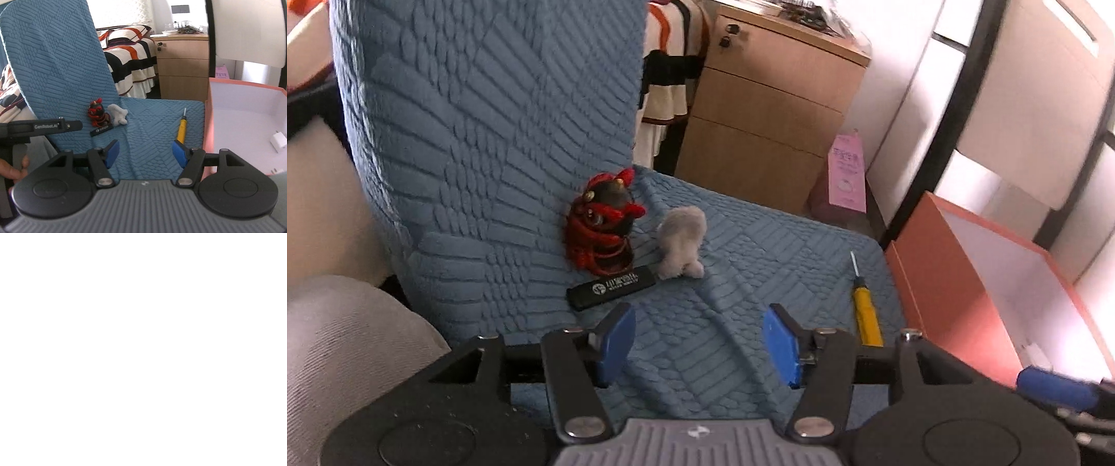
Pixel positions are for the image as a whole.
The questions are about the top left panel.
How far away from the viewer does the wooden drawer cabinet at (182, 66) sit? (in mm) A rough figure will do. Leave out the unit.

952

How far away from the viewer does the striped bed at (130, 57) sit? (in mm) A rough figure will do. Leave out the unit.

781

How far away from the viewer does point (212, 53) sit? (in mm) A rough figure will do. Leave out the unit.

355

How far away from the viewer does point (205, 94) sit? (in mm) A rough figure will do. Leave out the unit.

1033

